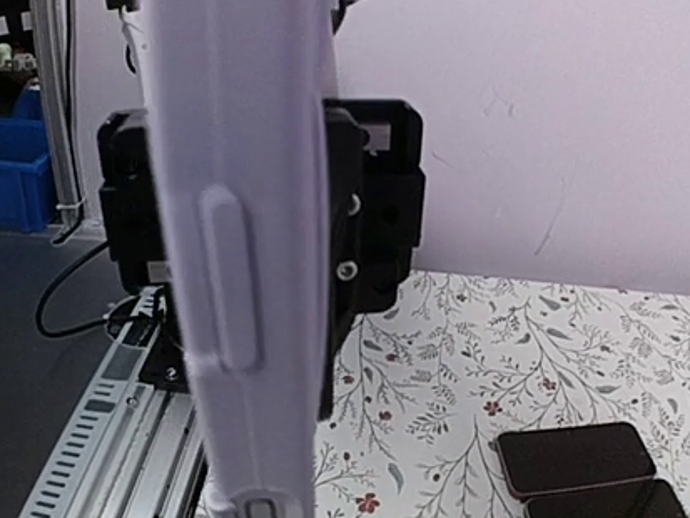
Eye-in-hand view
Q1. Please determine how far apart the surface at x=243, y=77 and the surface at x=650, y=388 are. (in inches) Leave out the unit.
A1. 24.6

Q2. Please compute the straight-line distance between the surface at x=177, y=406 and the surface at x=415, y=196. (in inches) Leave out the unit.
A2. 15.3

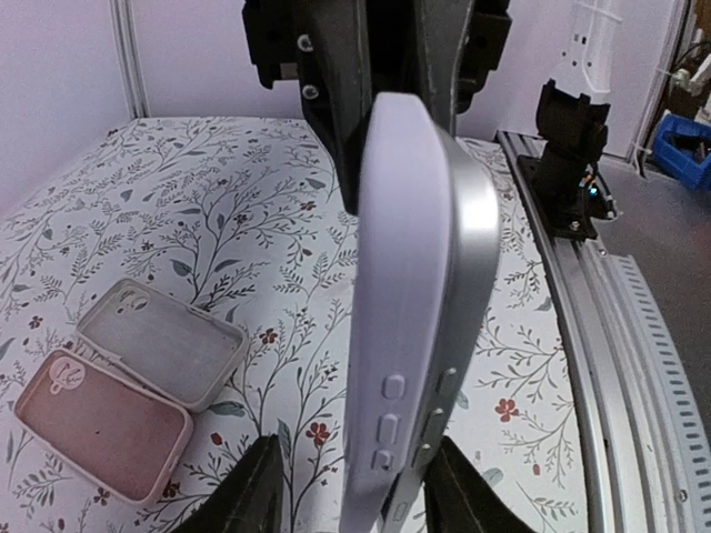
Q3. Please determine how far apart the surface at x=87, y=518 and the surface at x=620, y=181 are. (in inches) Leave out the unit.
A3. 30.6

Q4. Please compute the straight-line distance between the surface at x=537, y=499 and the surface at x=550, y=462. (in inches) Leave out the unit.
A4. 1.1

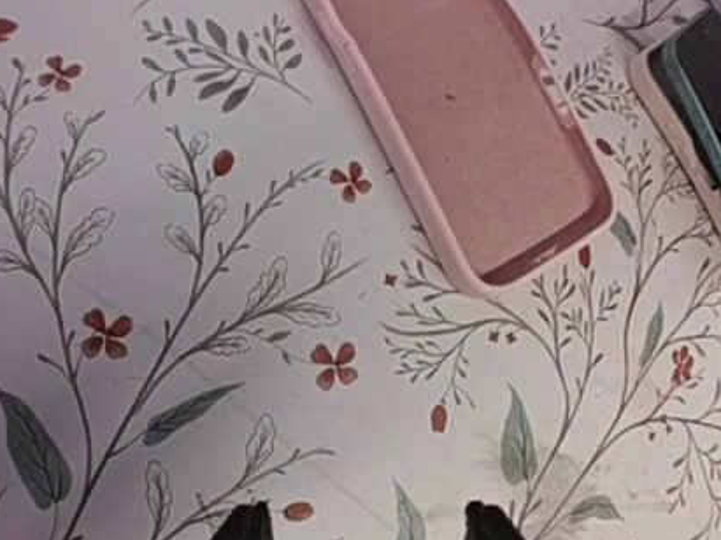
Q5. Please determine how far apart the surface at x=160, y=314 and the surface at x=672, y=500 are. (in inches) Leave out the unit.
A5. 7.8

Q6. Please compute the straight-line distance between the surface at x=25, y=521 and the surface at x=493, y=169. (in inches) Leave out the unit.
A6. 6.9

